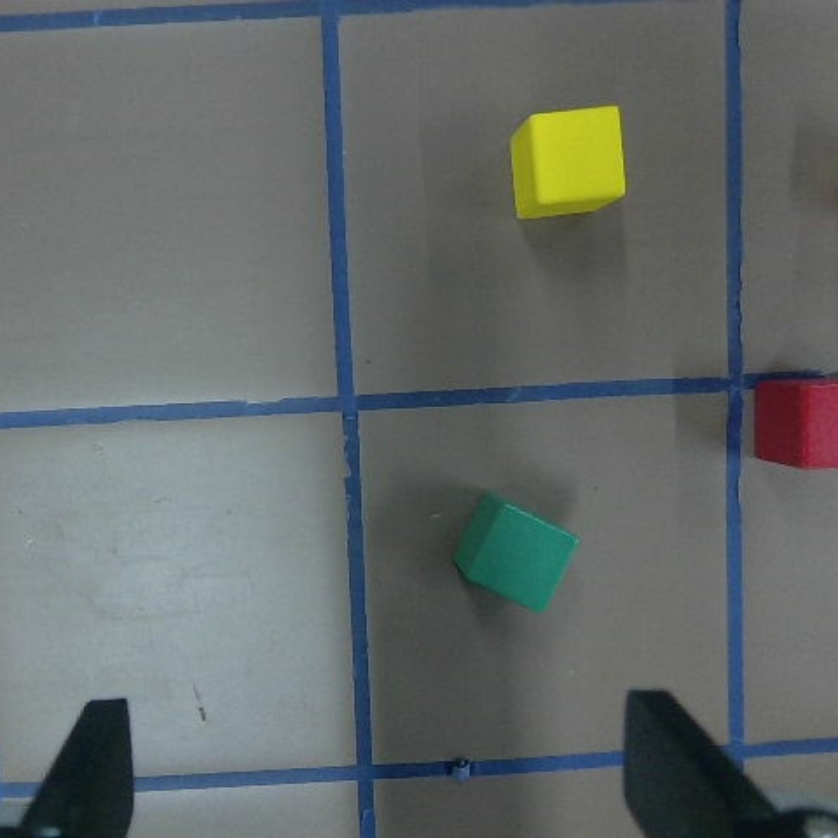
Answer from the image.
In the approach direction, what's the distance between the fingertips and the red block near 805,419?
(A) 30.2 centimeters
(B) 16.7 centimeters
A
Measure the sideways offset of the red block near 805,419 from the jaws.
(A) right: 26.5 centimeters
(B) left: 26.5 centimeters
A
